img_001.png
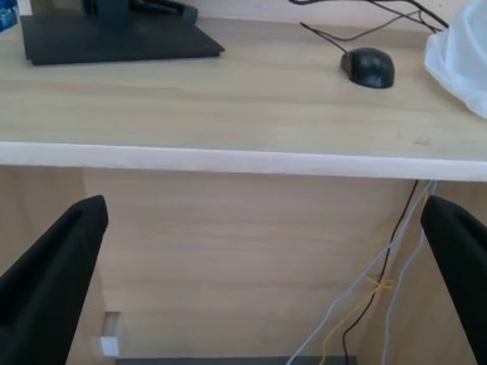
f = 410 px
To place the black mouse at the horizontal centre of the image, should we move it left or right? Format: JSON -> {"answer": "left"}
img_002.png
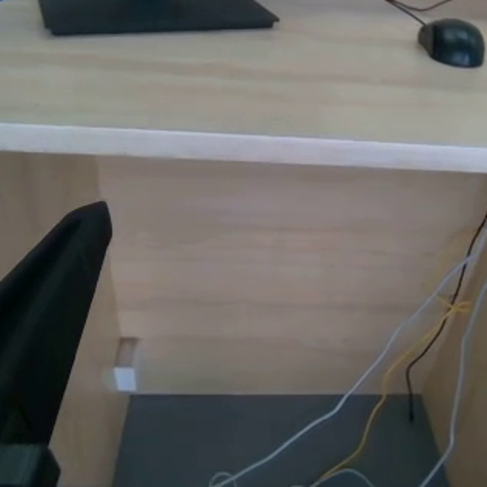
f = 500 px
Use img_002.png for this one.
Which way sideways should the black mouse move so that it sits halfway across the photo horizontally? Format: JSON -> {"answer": "left"}
